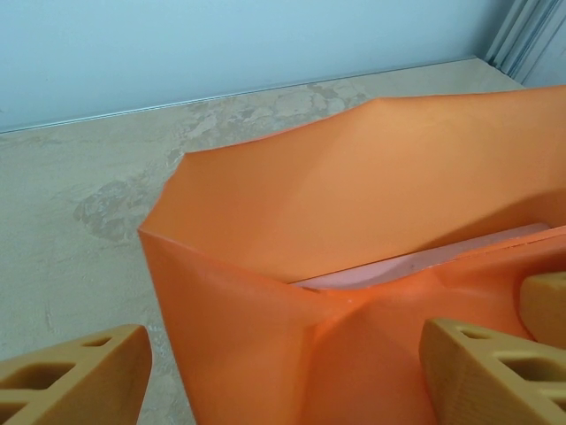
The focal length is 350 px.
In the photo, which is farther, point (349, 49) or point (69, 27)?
point (349, 49)

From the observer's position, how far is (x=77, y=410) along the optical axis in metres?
0.064

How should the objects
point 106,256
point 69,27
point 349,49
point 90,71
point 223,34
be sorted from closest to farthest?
point 106,256
point 69,27
point 90,71
point 223,34
point 349,49

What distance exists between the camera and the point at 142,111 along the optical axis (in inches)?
16.62

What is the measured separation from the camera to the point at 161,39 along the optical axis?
0.438 m

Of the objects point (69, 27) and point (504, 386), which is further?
point (69, 27)

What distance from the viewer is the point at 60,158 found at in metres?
0.354

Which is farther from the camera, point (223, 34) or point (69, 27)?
point (223, 34)

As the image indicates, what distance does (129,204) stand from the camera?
0.322 m

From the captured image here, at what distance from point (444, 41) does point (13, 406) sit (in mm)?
775

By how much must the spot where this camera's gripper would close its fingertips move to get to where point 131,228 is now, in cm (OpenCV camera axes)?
(-13.2, -1.8, 21.0)

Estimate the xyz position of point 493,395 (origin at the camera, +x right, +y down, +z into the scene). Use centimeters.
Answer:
(4.0, 3.4, 6.3)

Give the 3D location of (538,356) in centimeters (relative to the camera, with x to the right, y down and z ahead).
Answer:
(5.3, 3.0, 7.0)

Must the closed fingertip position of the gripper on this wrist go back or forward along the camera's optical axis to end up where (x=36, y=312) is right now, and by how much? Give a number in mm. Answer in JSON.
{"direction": "forward", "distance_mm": 154}

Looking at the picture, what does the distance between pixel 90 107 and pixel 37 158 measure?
140 mm

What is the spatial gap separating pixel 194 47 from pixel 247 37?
7.6 centimetres

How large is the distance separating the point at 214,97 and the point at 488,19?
0.557 meters

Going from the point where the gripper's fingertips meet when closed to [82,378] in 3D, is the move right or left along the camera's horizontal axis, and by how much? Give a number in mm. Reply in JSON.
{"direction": "left", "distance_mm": 39}

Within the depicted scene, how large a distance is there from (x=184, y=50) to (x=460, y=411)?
49.3 cm

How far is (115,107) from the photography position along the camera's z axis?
0.477 m

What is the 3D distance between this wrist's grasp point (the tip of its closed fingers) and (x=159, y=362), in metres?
0.176

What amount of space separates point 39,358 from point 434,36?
0.737 meters

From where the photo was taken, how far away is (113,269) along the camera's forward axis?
27.6cm

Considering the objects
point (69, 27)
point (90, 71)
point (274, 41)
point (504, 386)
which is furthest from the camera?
point (274, 41)

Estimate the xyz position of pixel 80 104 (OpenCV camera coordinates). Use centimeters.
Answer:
(-26.4, -14.1, 45.5)

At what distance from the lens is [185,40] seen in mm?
451

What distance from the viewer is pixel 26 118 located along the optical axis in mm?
439
